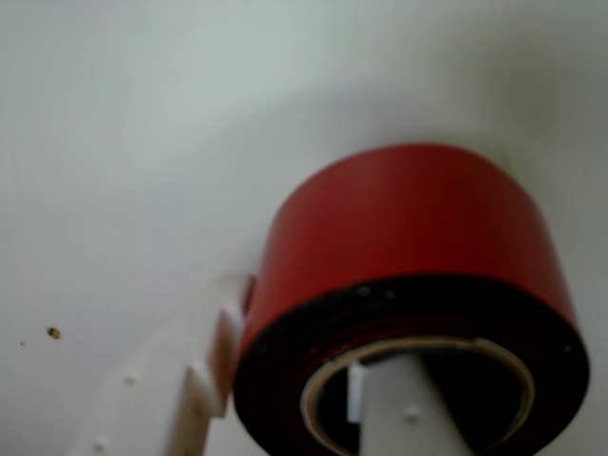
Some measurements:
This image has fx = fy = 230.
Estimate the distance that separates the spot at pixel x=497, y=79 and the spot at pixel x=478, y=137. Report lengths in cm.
1.8 cm
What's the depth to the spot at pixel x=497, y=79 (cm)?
7.6 cm
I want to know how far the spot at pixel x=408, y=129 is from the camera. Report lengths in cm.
8.1 cm
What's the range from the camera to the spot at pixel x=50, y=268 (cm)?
9.4 cm
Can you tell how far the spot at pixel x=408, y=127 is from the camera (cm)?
8.1 cm
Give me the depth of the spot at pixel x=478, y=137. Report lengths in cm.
8.1 cm
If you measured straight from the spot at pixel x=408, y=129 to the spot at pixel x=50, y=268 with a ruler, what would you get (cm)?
14.8 cm
